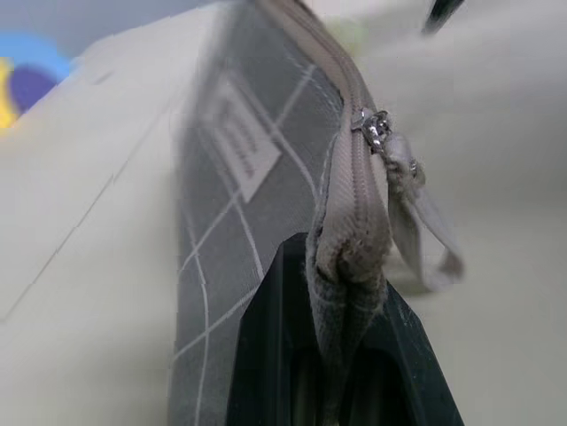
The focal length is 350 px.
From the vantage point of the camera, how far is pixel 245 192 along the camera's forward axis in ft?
0.495

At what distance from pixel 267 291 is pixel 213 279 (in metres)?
0.094

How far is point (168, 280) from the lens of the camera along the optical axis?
170mm

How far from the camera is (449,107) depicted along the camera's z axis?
0.655 ft

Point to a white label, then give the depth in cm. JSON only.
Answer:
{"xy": [238, 141], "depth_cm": 16.6}

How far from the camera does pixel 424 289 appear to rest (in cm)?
12.8

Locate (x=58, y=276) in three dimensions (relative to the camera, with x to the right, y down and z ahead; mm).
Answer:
(-145, 40, 225)

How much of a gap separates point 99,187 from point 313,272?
27.1 centimetres

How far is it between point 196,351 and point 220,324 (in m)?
0.015

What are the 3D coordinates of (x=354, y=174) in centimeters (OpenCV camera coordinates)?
(1.5, -0.8, 7.4)

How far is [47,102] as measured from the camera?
1.788 feet

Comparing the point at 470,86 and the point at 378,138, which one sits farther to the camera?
the point at 470,86

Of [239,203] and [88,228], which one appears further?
[88,228]

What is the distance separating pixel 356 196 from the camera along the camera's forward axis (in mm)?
69

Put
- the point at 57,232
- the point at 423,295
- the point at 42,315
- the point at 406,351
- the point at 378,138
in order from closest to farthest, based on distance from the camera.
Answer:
the point at 406,351 → the point at 378,138 → the point at 423,295 → the point at 42,315 → the point at 57,232

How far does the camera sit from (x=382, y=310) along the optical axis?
6.1cm

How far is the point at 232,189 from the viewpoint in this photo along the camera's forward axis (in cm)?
16.3
